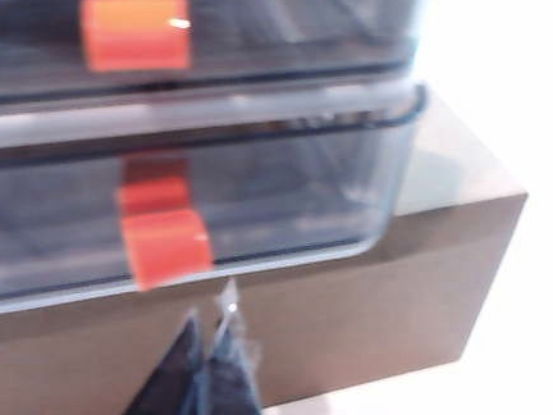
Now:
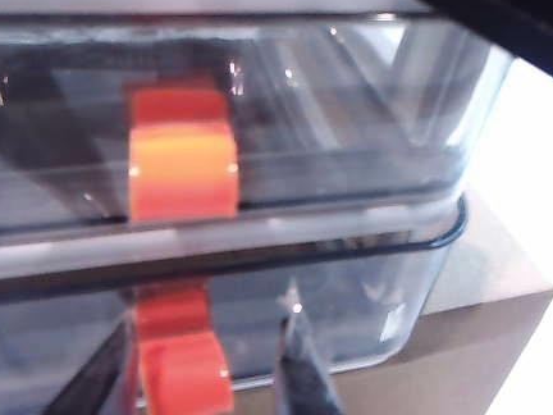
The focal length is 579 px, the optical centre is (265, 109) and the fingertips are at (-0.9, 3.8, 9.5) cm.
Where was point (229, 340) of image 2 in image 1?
[212, 224]
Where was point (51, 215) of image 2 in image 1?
[30, 87]
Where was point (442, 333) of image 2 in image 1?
[420, 233]
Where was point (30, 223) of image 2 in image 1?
[11, 94]
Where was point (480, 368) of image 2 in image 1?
[465, 271]
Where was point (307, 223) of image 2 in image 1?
[268, 100]
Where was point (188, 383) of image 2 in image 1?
[165, 239]
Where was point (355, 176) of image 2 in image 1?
[310, 53]
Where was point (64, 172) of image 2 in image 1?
[44, 49]
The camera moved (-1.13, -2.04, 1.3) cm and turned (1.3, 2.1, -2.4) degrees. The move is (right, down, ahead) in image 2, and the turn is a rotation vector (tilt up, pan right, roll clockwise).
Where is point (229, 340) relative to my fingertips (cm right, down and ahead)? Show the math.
Same point in image 1: (212, 224)
Lens distortion: small
Without the rotation = (212, 224) rotated by (-1.3, -2.1, 2.4) degrees = (185, 235)
Parallax in y = 235 - 340 = -105 px
Pixels from centre = 235 - 109 = 126 px
Depth = (focal length · move down - pixels from centre · move ahead) / parallax = (579 · (-2.04) - 126 · 1.3) / (-105) = (-1181.16 - 163.8) / (-105) = -1344.96 / (-105) = 12.8 cm
Right of the camera = (x - centre x) · depth / focal length = (229 - 265) · 12.8 / 579 = -0.8 cm
Down from the camera = (y - centre y) · depth / focal length = (340 - 109) · 12.8 / 579 = 5.1 cm
Offset = (right, down, depth) - fingertips = (-0.8, 5.1, 12.8) - (-0.9, 3.8, 9.5) = (0.1, 1.3, 3.3) cm
Between the fingers? no
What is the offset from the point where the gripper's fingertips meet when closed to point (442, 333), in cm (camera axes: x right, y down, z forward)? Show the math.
Same point in image 1: (420, 233)
Lens distortion: small
Without the rotation = (420, 233) rotated by (-1.3, -2.1, 2.4) degrees = (393, 252)
Parallax in y = 252 - 333 = -81 px
Pixels from centre = 252 - 109 = 143 px
Depth = (focal length · move down - pixels from centre · move ahead) / parallax = (579 · (-2.04) - 143 · 1.3) / (-81) = (-1181.16 - 185.9) / (-81) = -1367.06 / (-81) = 16.9 cm
Right of the camera = (x - centre x) · depth / focal length = (442 - 265) · 16.9 / 579 = 5.2 cm
Down from the camera = (y - centre y) · depth / focal length = (333 - 109) · 16.9 / 579 = 6.5 cm
Offset = (right, down, depth) - fingertips = (5.2, 6.5, 16.9) - (-0.9, 3.8, 9.5) = (6.1, 2.7, 7.4) cm
Between the fingers? no
